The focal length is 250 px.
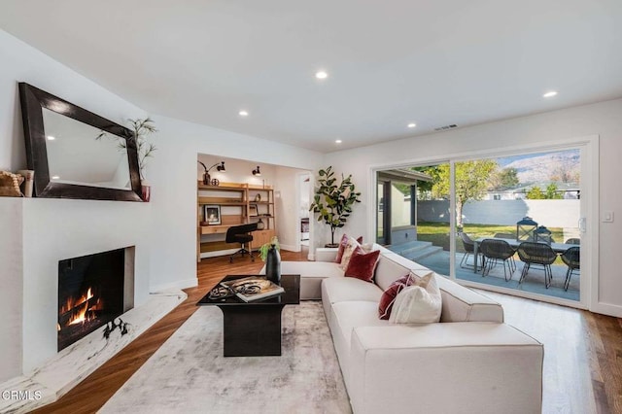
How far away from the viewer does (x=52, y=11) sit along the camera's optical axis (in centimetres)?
171

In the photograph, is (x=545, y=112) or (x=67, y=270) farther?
(x=545, y=112)

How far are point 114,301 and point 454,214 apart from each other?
4973mm

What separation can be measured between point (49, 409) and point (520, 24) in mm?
4108

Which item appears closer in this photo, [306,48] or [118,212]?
[306,48]

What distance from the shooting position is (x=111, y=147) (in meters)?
2.83

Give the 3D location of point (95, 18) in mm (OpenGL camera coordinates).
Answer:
(-1507, 1316, -1779)

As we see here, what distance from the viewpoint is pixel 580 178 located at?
334 cm

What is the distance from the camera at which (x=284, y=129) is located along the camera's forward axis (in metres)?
4.38

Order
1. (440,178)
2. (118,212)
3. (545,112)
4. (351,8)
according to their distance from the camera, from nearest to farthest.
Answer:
(351,8)
(118,212)
(545,112)
(440,178)

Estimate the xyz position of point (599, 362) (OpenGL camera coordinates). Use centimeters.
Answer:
(242, -130, -213)

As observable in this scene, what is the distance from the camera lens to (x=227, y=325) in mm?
2170

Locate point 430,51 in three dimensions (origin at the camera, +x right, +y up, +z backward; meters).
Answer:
(1.01, 1.31, -2.15)

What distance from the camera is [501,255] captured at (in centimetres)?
399

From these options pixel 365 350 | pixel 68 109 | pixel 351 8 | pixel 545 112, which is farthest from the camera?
pixel 545 112

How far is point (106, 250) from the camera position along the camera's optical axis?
2.63m

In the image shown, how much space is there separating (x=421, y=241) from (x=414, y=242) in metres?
0.15

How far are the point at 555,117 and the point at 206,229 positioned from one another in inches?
258

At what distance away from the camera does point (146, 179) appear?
3.50 meters

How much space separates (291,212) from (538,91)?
5590 mm

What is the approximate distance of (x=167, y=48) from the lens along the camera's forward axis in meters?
2.11

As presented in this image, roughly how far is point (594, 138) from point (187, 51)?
4.74 m

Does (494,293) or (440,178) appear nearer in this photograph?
(494,293)
